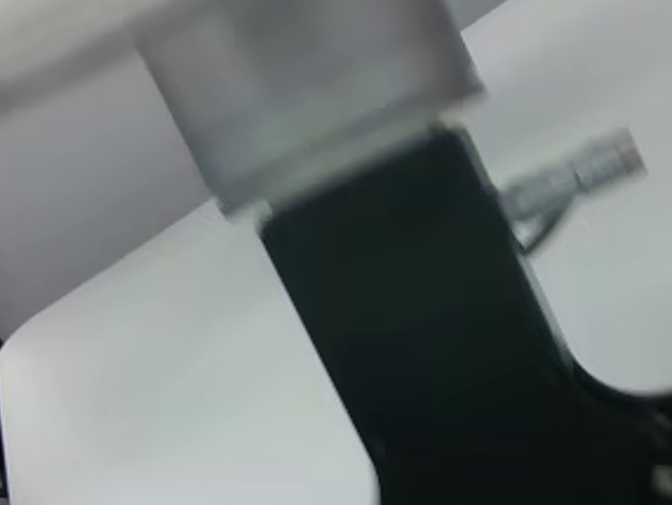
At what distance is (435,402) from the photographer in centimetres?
25.7

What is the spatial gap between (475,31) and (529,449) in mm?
510

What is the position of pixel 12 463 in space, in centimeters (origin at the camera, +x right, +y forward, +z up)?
(-14.6, 64.7, -9.6)

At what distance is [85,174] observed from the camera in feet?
2.576

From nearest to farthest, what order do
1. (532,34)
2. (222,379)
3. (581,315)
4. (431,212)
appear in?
(431,212) < (581,315) < (222,379) < (532,34)

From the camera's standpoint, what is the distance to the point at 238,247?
698 millimetres

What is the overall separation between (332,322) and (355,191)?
0.026 m

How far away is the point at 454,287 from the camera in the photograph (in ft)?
0.821

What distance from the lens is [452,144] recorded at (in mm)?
242

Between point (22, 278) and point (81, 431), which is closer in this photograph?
point (81, 431)

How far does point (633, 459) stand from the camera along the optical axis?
0.259 metres

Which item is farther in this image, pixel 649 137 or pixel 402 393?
pixel 649 137

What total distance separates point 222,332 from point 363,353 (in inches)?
15.32

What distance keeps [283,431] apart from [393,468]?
0.963ft

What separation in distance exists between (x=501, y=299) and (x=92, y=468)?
15.33 inches

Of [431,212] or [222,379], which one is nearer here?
[431,212]

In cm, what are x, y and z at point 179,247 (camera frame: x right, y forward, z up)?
(-8.0, 73.4, 0.2)

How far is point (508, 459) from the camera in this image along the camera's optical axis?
259 millimetres

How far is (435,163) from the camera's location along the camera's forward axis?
24.3 cm

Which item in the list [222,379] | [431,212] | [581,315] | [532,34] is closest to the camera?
[431,212]

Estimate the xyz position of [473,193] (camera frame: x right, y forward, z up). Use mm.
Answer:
(24, 245, 10)

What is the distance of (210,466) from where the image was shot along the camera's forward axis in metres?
0.560

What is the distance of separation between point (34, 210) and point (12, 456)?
0.589 feet
